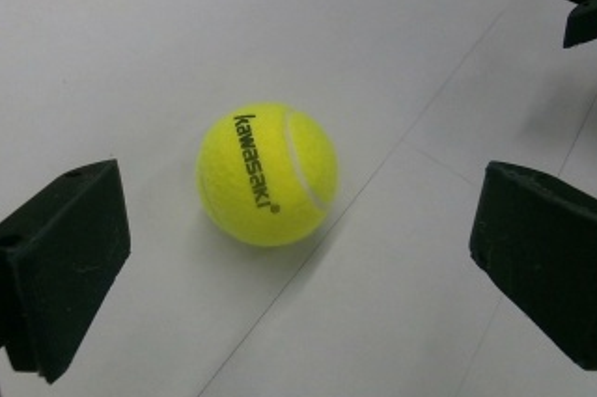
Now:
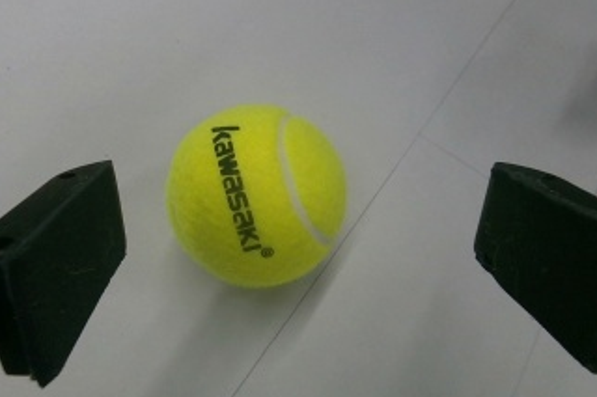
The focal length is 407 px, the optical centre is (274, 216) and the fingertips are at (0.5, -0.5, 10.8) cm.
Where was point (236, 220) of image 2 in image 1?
[252, 182]
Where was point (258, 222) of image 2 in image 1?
[269, 183]
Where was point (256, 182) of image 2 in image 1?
[268, 153]
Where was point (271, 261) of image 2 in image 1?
[278, 216]
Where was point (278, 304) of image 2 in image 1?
[282, 268]
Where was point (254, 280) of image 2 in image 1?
[264, 235]
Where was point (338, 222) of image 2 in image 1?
[331, 192]
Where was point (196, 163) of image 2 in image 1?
[223, 141]
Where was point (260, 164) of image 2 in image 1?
[271, 141]
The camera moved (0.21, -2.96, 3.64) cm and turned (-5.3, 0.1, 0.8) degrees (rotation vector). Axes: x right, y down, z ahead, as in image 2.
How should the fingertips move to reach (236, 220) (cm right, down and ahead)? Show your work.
Same point in image 1: (252, 182)
Lens distortion: small
Corrected for the turn = (252, 182) rotated by (5.3, -0.1, -0.8) degrees = (250, 144)
Parallax in y = 144 − 220 = -76 px
Pixels from centre = 144 − 216 = -72 px
Depth = (focal length × move down − pixels from centre × move ahead) ÷ parallax = (407 × (-2.96) − (-72) × 3.64) ÷ (-76) = (-1204.72 − (-262.08)) ÷ (-76) = -942.64 ÷ (-76) = 12.4 cm
Right of the camera = (x − centre x) × depth ÷ focal length = (236 − 274) × 12.4 ÷ 407 = -1.2 cm
Down from the camera = (y − centre y) × depth ÷ focal length = (220 − 216) × 12.4 ÷ 407 = 0.1 cm
From the fingertips = (right, down, depth) − fingertips = (-1.2, 0.1, 12.4) − (0.5, -0.5, 10.8) = (-1.7, 0.6, 1.6) cm
Is that point where the fingertips would close? maybe
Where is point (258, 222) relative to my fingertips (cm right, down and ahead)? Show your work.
Same point in image 1: (269, 183)
Lens distortion: small
Corrected for the turn = (269, 183) rotated by (5.3, -0.1, -0.8) degrees = (267, 145)
Parallax in y = 145 − 222 = -77 px
Pixels from centre = 145 − 216 = -71 px
Depth = (focal length × move down − pixels from centre × move ahead) ÷ parallax = (407 × (-2.96) − (-71) × 3.64) ÷ (-77) = (-1204.72 − (-258.44)) ÷ (-77) = -946.28 ÷ (-77) = 12.3 cm
Right of the camera = (x − centre x) × depth ÷ focal length = (258 − 274) × 12.3 ÷ 407 = -0.5 cm
Down from the camera = (y − centre y) × depth ÷ focal length = (222 − 216) × 12.3 ÷ 407 = 0.2 cm
From the fingertips = (right, down, depth) − fingertips = (-0.5, 0.2, 12.3) − (0.5, -0.5, 10.8) = (-1.0, 0.7, 1.5) cm
Is that point where the fingertips would close? maybe
